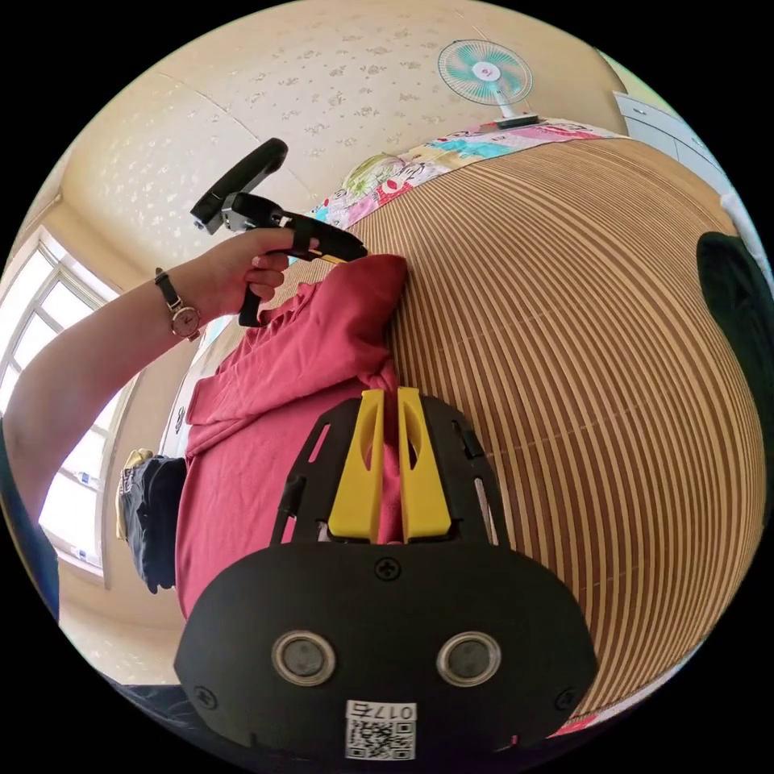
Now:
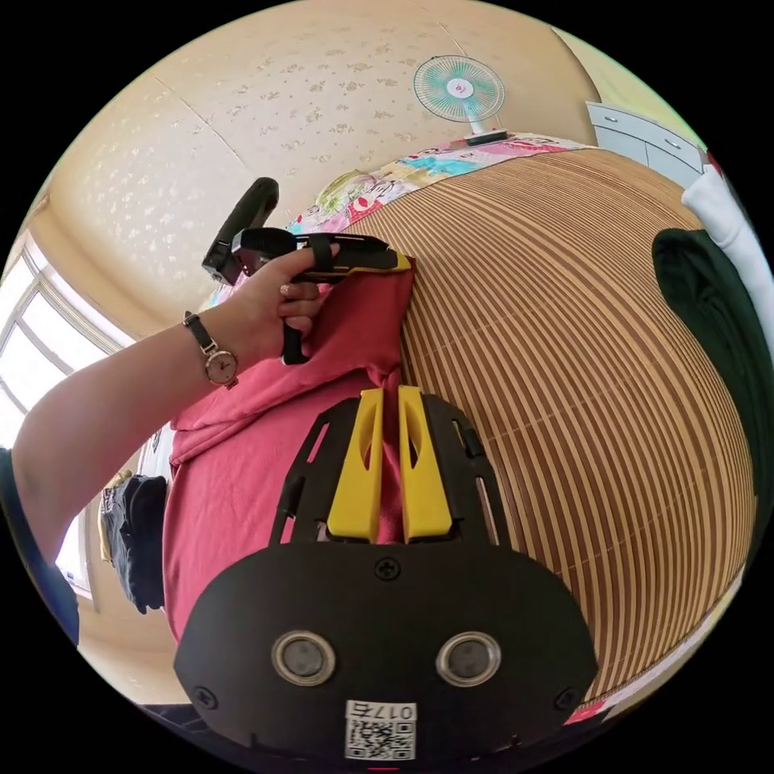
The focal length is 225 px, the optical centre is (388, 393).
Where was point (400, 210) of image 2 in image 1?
[431, 192]
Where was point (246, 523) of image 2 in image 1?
[253, 514]
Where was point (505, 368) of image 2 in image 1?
[548, 369]
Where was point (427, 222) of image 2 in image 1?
[460, 205]
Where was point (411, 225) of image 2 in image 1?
[443, 207]
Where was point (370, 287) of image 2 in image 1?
moved
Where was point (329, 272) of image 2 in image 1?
moved
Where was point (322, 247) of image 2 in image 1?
moved
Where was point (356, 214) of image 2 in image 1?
[385, 196]
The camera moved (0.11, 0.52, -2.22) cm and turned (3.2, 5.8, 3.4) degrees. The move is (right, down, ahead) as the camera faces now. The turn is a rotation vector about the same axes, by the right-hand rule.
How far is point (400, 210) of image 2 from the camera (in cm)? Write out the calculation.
Same point in image 1: (431, 192)
Lens distortion: too large to triangulate
Depth ≈ 42.1 cm
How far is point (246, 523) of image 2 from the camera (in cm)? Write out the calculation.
Same point in image 1: (253, 514)
Lens distortion: too large to triangulate
Depth ≈ 20.0 cm
